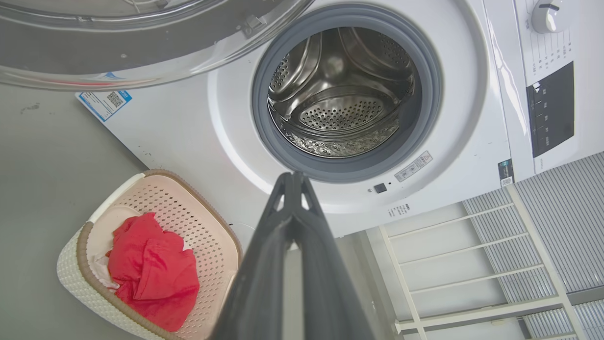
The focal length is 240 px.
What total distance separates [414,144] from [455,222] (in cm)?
146.5

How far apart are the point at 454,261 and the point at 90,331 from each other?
71.73 inches

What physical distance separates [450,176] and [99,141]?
76.2 centimetres

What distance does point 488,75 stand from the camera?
0.38 metres

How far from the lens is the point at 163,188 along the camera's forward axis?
1.611 ft

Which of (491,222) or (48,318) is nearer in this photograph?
(48,318)

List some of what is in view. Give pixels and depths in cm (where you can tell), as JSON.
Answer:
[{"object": "white rack", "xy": [475, 270], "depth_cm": 148.6}, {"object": "washing machine door", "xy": [132, 39]}]

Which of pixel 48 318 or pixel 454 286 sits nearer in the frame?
pixel 48 318

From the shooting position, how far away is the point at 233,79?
44.2 centimetres

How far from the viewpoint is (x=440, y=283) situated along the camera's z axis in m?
1.59

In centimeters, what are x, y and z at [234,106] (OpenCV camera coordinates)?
(-13.5, -12.5, 47.2)

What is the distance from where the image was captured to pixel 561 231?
1.27 metres

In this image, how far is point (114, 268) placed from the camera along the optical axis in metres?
0.40

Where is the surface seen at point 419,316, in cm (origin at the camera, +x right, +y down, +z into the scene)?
(79.5, 98.8, 162.1)

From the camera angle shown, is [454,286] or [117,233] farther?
[454,286]

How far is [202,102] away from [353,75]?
52.5 cm

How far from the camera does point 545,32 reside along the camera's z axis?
1.131 ft

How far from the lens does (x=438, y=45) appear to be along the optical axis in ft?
1.23
